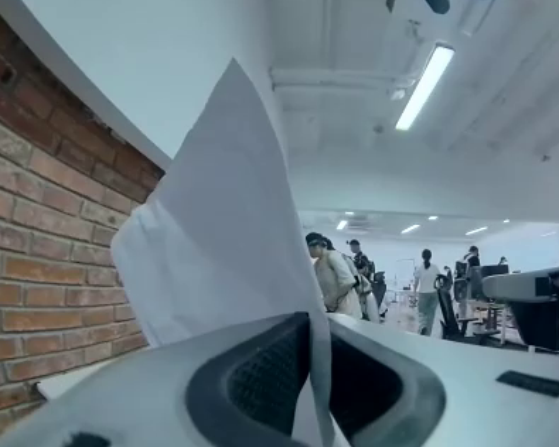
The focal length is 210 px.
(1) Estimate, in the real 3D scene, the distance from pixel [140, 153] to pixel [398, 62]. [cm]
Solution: It comes to 240.4 centimeters.
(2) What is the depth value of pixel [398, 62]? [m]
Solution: It's 1.634 meters away.
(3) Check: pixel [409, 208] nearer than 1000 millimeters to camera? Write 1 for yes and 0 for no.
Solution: 0
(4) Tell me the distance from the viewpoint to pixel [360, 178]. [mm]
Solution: Roughly 3313 millimeters.
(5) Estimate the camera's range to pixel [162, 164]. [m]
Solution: 0.723 meters.
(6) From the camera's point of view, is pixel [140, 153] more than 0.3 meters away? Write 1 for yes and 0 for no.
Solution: 1
